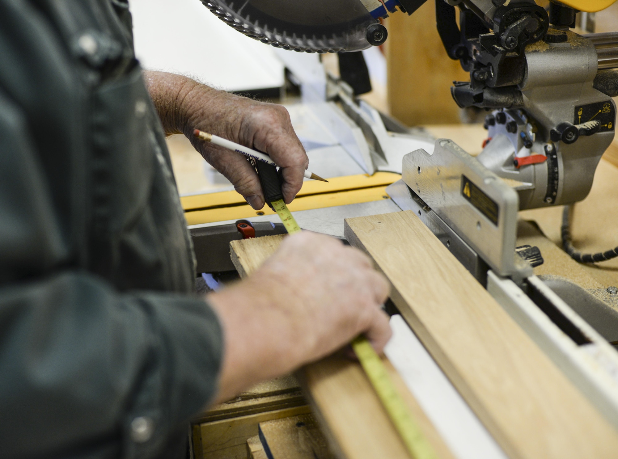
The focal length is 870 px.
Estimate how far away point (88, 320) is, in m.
0.712
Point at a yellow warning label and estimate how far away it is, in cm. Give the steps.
Location: (479, 200)
Endpoints: (461, 175), (497, 223)
Apparent size = √((497 − 461)² + (223 − 175)²) = 60 px
Real size ≈ 6.5 cm
Depth = focal length × real size / apparent size = 870 × 6.5 / 60 = 94.2 cm
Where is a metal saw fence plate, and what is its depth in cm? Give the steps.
Location: (468, 203)
Endpoints: (420, 149), (531, 272)
Apparent size = √((531 − 420)² + (272 − 149)²) = 166 px
Real size ≈ 18.4 cm
Depth = focal length × real size / apparent size = 870 × 18.4 / 166 = 96.4 cm
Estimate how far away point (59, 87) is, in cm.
71.6
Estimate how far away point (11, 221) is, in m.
0.691
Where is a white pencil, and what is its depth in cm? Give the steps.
Location: (245, 150)
Endpoints: (193, 131), (327, 181)
Apparent size = √((327 − 193)² + (181 − 131)²) = 143 px
Real size ≈ 17.9 cm
Depth = focal length × real size / apparent size = 870 × 17.9 / 143 = 108.9 cm
